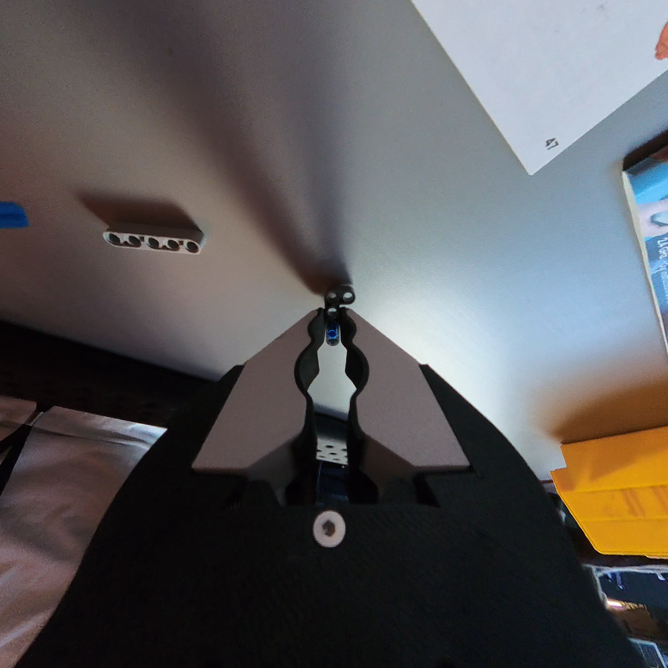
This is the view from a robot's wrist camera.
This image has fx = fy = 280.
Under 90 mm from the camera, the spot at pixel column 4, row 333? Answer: no
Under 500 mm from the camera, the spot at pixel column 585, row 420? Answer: yes
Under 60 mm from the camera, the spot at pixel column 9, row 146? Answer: no
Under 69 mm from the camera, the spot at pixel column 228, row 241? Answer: no
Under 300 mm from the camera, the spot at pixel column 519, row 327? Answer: yes
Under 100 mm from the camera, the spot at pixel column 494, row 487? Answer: yes
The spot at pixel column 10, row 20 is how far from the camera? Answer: about 74 mm
